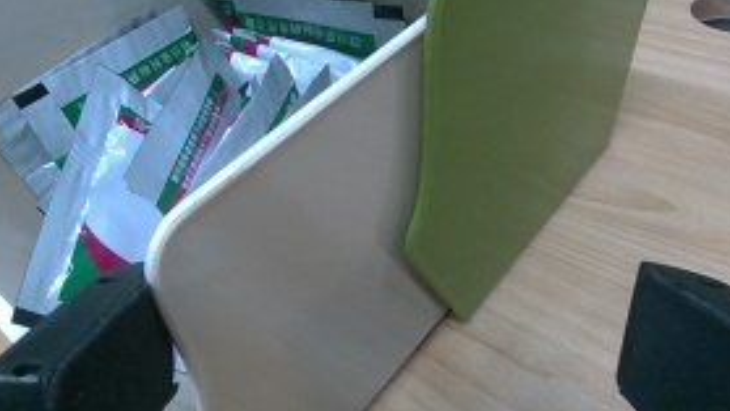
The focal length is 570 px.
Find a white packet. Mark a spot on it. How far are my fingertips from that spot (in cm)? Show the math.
Where the fingertips would meet: pixel (383, 310), depth ≈ 11.2 cm
White packet: pixel (194, 116), depth ≈ 17.3 cm
Ahead = object depth - fingertip depth = 17.3 - 11.2 = 6.1 cm
Right of the fingertips ≈ -5.3 cm
Down from the fingertips ≈ -5.5 cm
Total distance = sqrt(ahead^2 + right^2 + down^2) = sqrt(6.1^2 + (-5.3)^2 + (-5.5)^2) = 9.8 cm
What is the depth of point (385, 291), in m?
0.15
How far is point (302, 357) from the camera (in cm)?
12.7
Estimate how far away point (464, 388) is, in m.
0.18
